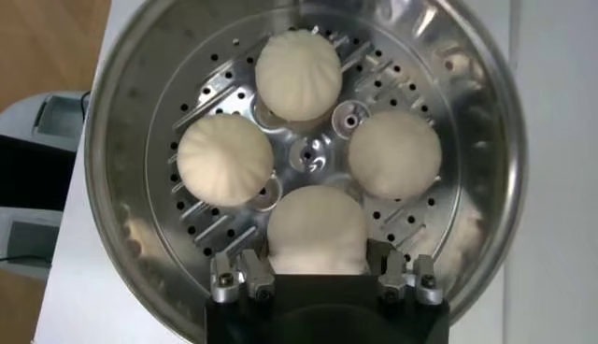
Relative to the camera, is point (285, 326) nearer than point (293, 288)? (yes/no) Yes.
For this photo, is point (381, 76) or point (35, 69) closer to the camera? Point (381, 76).
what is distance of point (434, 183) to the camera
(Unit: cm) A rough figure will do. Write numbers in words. Twenty-eight centimetres.
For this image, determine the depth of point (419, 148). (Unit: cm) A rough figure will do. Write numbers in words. Twenty-three centimetres.
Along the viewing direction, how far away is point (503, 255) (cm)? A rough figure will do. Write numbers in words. Twenty centimetres.
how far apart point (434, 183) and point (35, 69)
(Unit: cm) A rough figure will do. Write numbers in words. One hundred fifty centimetres.
